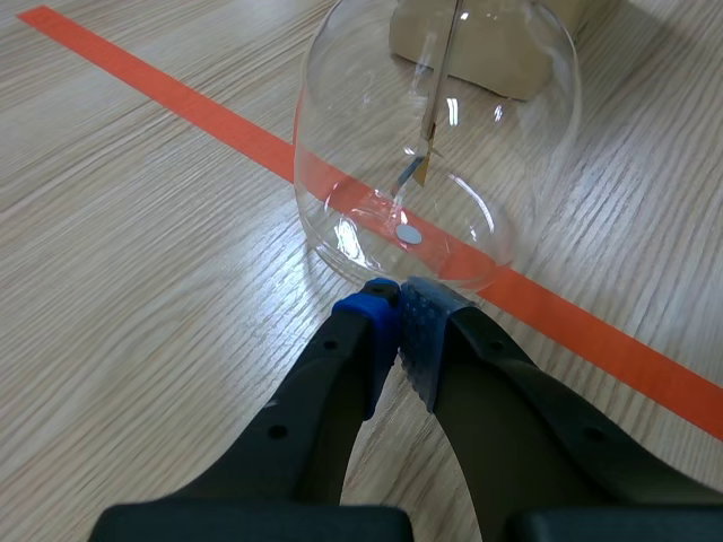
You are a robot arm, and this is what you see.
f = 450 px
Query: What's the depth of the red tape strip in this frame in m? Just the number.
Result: 0.160
